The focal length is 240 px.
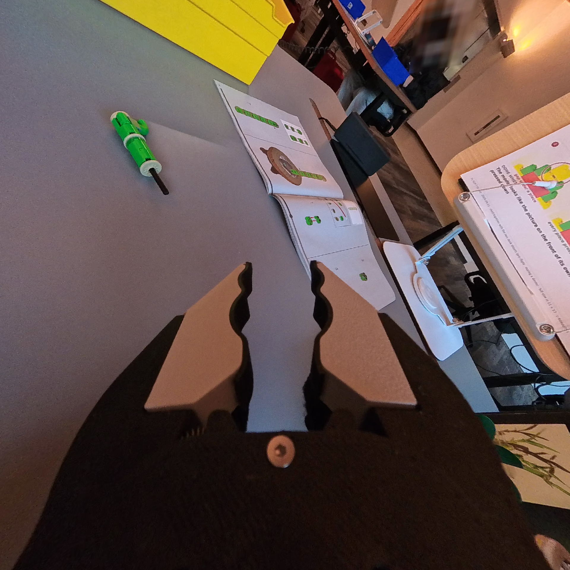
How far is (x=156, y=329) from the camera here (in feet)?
0.534

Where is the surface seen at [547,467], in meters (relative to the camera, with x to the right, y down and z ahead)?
(0.244, 0.170, 0.222)

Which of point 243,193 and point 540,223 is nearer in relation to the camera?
point 243,193

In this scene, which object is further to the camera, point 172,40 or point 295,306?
point 172,40

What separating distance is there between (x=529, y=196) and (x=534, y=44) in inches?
319.64

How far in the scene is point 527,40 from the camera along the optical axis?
4934 mm

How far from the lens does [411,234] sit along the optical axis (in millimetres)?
2901

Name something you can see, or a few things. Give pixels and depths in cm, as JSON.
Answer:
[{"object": "printed sheet", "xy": [524, 215], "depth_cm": 30.8}, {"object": "grey table", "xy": [92, 247], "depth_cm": 16.1}, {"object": "open instruction booklet", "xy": [296, 185], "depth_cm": 33.9}, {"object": "short green bamboo stalk segment", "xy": [135, 145], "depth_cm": 19.7}]

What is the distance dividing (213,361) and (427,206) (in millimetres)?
4828

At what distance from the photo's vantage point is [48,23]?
0.213 m

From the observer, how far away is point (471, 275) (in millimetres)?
2111

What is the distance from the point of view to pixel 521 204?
1.023 feet

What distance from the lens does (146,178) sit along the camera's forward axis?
20.7 cm

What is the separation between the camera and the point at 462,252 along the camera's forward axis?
12.801 feet

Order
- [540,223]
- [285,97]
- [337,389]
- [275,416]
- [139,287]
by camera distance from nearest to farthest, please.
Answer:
1. [337,389]
2. [139,287]
3. [275,416]
4. [540,223]
5. [285,97]

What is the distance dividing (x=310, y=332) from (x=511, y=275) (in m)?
0.266

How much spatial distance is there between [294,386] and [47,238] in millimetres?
204

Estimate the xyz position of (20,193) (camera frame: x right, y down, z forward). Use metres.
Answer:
(-0.165, -0.057, 0.149)
